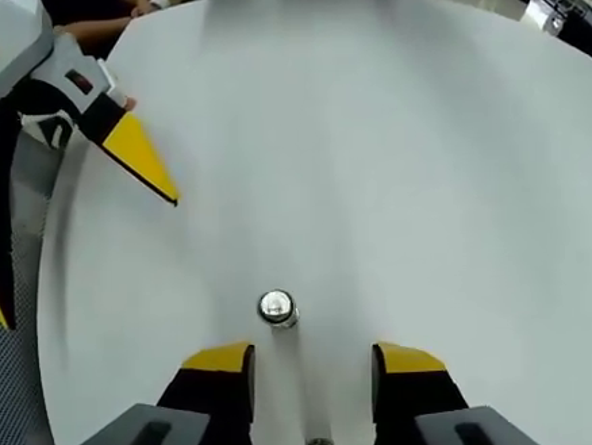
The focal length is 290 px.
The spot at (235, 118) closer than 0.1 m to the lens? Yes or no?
no
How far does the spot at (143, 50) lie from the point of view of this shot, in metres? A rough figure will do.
0.27
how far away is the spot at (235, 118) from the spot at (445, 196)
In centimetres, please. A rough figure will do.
17
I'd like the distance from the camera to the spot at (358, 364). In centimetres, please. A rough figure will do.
15
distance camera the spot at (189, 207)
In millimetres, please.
186
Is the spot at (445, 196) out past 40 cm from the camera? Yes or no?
no
